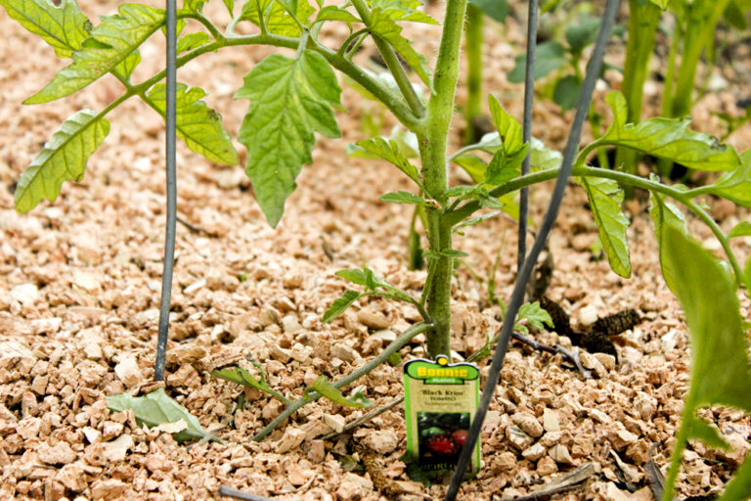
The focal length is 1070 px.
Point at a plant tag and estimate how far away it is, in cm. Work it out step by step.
Position in the image: (440, 411)
Opposite edges: (439, 355), (440, 470)
Span in the image = √((440 − 439)² + (470 − 355)²) = 115 px
Physical span ≈ 7.2 cm
Distance from the camera = focal length × physical span ÷ span in the image = 1070 × 7.2 ÷ 115 = 67.0 cm
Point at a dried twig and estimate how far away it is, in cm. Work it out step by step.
Position in the image: (554, 351)
Opposite edges: (511, 333), (591, 373)
Span in the image = √((591 − 511)² + (373 − 333)²) = 89 px
Physical span ≈ 6.6 cm
Distance from the camera = focal length × physical span ÷ span in the image = 1070 × 6.6 ÷ 89 = 79.3 cm
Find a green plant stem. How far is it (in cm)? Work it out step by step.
Position in the image: (624, 181)
Opposite edges: (451, 213), (718, 225)
Span in the image = √((718 − 451)² + (225 − 213)²) = 267 px
Physical span ≈ 16.0 cm
Distance from the camera = focal length × physical span ÷ span in the image = 1070 × 16.0 ÷ 267 = 64.1 cm
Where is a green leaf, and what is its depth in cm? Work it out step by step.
Position in the image: (286, 122)
Opposite edges: (266, 216), (305, 50)
Span in the image = √((305 − 266)² + (216 − 50)²) = 171 px
Physical span ≈ 9.7 cm
Distance from the camera = focal length × physical span ÷ span in the image = 1070 × 9.7 ÷ 171 = 60.7 cm
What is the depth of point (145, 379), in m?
0.755
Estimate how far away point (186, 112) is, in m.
0.715
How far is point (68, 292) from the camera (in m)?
0.883
